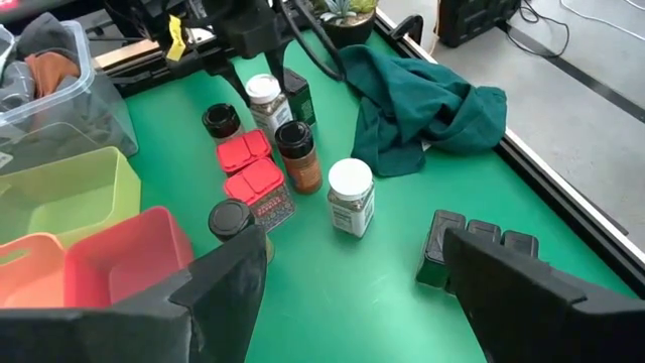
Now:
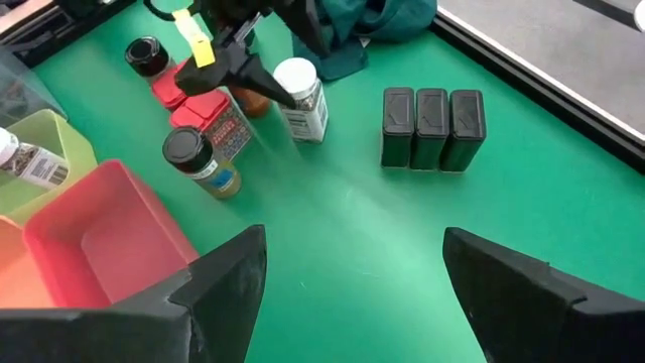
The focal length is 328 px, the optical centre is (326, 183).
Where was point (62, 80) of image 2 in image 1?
[146, 114]
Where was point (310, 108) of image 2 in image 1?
[358, 209]
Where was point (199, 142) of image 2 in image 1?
[244, 217]
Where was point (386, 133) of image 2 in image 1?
[428, 258]
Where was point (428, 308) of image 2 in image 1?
out of view
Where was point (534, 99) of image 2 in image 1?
[595, 250]
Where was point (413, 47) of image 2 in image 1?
[473, 163]
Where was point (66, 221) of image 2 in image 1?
[103, 252]
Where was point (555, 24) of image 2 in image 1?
[625, 147]
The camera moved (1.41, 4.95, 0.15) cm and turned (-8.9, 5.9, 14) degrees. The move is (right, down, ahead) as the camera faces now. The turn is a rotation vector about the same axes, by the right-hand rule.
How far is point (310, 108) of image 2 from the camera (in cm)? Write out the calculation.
In image 1: (358, 209)
Lens distortion: small
With the camera's turn undone = (358, 209) rotated by (8.9, -5.9, -14) degrees = (324, 154)
Shift in y = 154 - 108 = 46 px
Pixels from centre = 154 - 183 = -29 px
Depth = (focal length × move down - pixels from centre × move ahead) / shift = (328 × 4.95 - (-29) × 0.15) / 46 = (1623.6 - (-4.35)) / 46 = 1627.95 / 46 = 35.4 cm
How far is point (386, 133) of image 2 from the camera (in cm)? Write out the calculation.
In image 1: (428, 258)
Lens distortion: small
With the camera's turn undone = (428, 258) rotated by (8.9, -5.9, -14) degrees = (399, 183)
Shift in y = 183 - 133 = 50 px
Pixels from centre = 183 - 183 = 0 px
Depth = (focal length × move down - pixels from centre × move ahead) / shift = (328 × 4.95 - 0 × 0.15) / 50 = (1623.6 - 0) / 50 = 1623.6 / 50 = 32.5 cm
